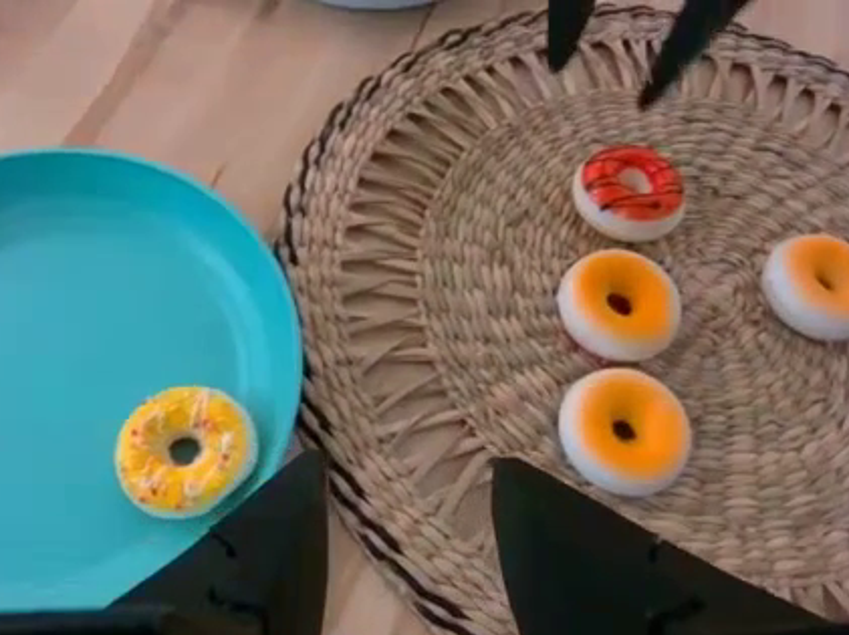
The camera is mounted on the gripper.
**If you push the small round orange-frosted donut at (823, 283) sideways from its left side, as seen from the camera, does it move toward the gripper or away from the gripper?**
away from the gripper

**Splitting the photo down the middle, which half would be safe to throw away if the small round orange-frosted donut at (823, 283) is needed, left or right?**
left

